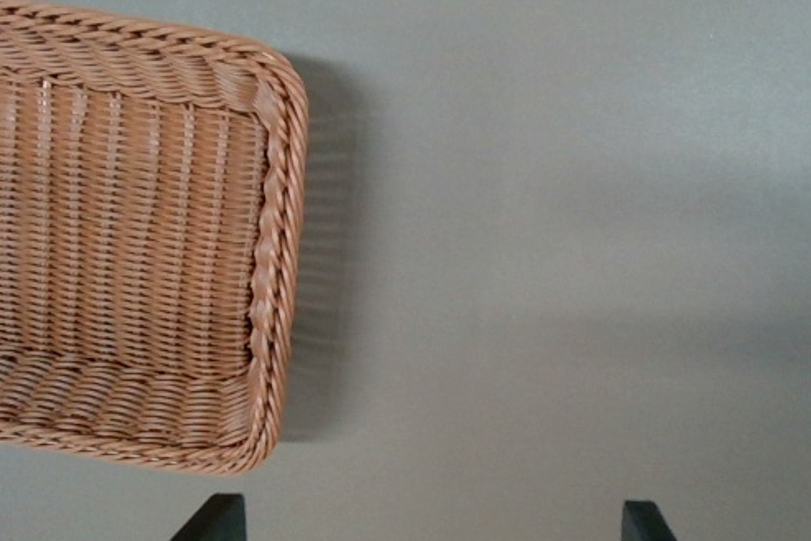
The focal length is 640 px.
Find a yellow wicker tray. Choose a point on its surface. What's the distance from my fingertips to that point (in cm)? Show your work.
Where the fingertips would meet: at (434, 534), depth ≈ 16.4 cm
Yellow wicker tray: at (124, 154), depth ≈ 38.8 cm
Forward = object depth − fingertip depth = 38.8 − 16.4 = 22.4 cm
Right of the fingertips ≈ -20.4 cm
Down from the fingertips ≈ -14.7 cm
Total distance = √(forward² + right² + down²) = √(22.4² + (-20.4)² + (-14.7)²) = 33.7 cm
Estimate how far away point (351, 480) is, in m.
0.45
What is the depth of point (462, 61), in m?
0.39
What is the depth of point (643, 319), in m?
0.42
